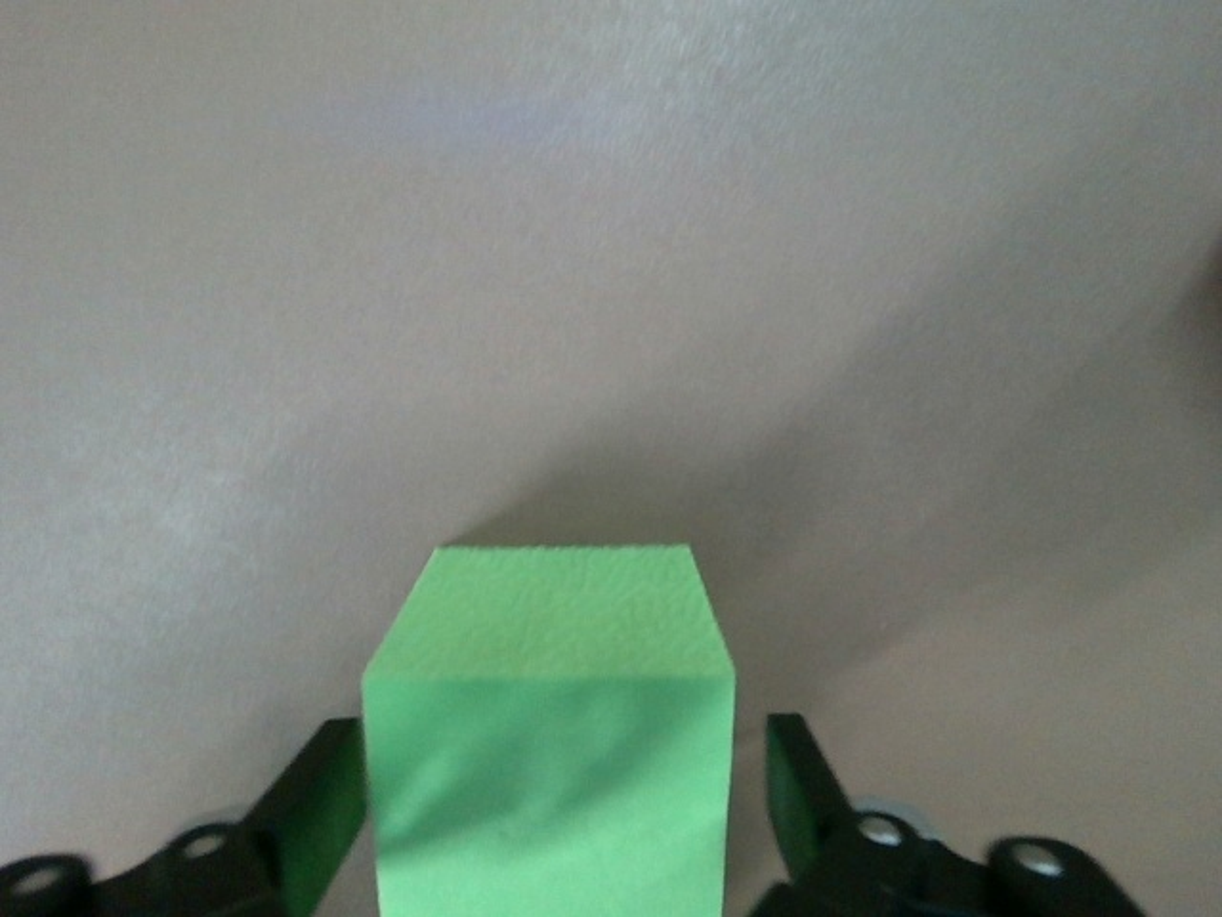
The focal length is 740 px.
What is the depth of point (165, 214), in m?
0.15
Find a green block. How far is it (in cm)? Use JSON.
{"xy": [548, 686], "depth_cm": 11.7}
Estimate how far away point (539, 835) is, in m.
0.12
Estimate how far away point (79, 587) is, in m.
0.17
